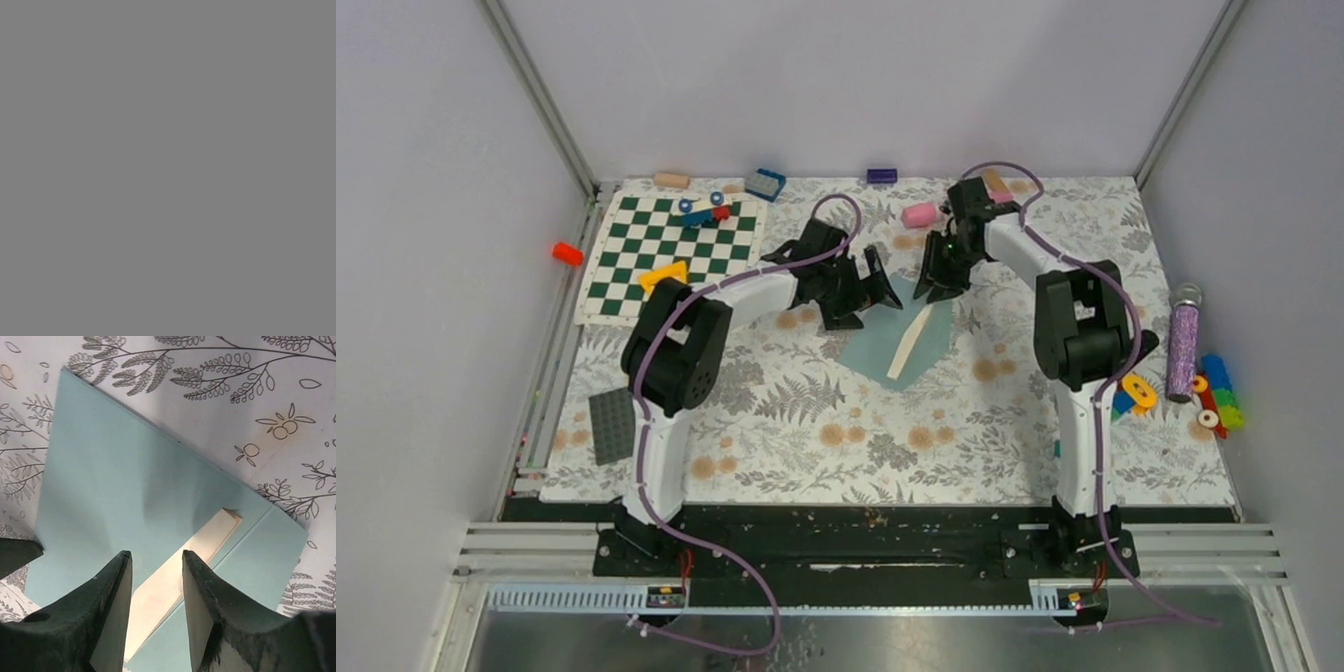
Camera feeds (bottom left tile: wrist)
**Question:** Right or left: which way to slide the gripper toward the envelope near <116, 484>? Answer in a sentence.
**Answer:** In this image, the envelope near <116, 484> sits on the gripper's left.

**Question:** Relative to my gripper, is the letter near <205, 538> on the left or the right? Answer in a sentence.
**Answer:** In this image, the letter near <205, 538> sits on the gripper's right.

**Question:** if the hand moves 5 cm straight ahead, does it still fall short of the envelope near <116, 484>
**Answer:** no

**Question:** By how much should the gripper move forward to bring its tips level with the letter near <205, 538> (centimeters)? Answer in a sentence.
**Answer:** To be level with the letter near <205, 538>, the gripper must still advance 1.4 cm.

